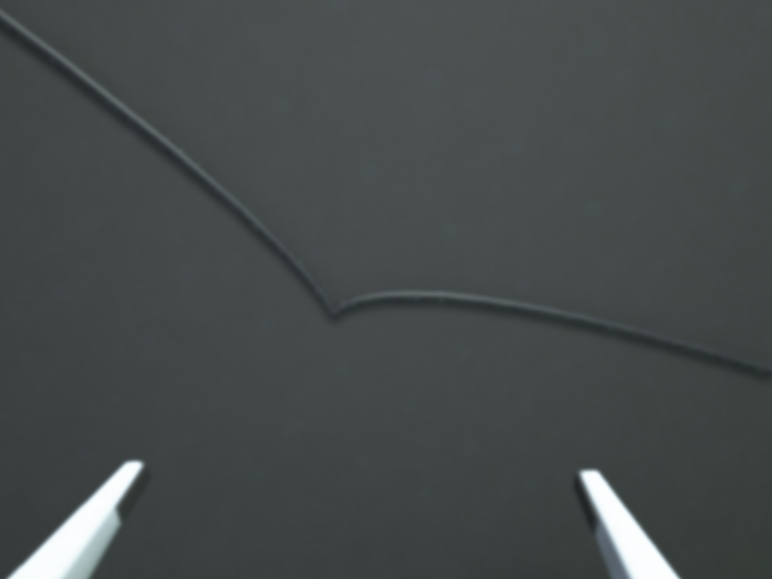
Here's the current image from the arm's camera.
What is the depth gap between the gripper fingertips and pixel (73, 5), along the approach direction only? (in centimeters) 15.8 cm or so.
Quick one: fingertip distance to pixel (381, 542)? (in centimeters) Approximately 26.1 cm.
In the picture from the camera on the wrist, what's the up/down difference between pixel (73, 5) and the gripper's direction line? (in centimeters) Jog 10.9 cm up.
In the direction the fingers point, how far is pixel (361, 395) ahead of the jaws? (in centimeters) Pixel (361, 395) is 16.0 cm ahead.
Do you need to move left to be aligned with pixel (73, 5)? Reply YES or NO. YES
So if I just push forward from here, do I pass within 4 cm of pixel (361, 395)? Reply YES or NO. NO
